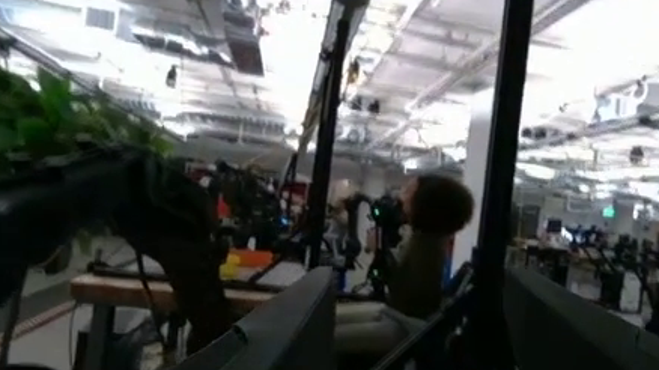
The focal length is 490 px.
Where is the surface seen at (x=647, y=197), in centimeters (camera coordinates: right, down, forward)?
(353.7, 13.6, 502.9)

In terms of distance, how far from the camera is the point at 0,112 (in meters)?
0.502

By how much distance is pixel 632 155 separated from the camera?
200.54 inches

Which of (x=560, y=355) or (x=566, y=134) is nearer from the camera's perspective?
(x=560, y=355)

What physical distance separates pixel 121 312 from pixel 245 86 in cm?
379.7

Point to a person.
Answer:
(426, 239)

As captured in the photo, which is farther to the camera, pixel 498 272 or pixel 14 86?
pixel 498 272

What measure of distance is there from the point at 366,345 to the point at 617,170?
4625 millimetres

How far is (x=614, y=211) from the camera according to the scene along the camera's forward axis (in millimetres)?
5123

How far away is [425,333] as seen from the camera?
738mm

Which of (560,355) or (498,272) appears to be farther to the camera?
(498,272)

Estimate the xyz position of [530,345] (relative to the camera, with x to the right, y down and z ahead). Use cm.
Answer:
(3.7, 2.9, 8.4)

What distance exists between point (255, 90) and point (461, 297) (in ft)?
15.919

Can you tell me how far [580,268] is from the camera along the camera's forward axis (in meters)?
5.101

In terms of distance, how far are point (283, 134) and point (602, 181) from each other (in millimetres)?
3588

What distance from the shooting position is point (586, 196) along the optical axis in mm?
5206

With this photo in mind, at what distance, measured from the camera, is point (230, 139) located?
210.88 inches

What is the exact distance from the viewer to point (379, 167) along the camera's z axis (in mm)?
5560
